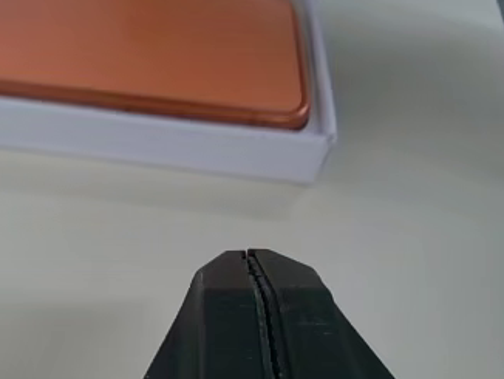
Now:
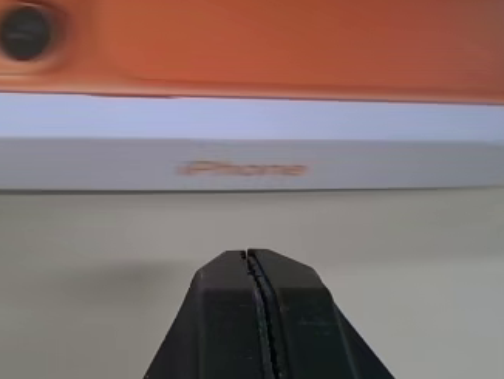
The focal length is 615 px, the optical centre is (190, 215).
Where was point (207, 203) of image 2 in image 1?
[99, 198]
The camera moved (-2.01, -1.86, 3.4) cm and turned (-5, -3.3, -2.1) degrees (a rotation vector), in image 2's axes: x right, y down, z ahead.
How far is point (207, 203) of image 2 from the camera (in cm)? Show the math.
In image 1: (99, 198)
Lens distortion: small
Without the rotation = (99, 198) rotated by (5, 3.3, 2.1) degrees = (136, 142)
Shift in x = 136 − 207 = -71 px
Pixels from centre = 136 − 190 = -54 px
Depth = (focal length × move right − pixels from centre × move ahead) / shift = (615 × (-2.01) − (-54) × 3.4) / (-71) = (-1236.15 − (-183.6)) / (-71) = -1052.55 / (-71) = 14.8 cm
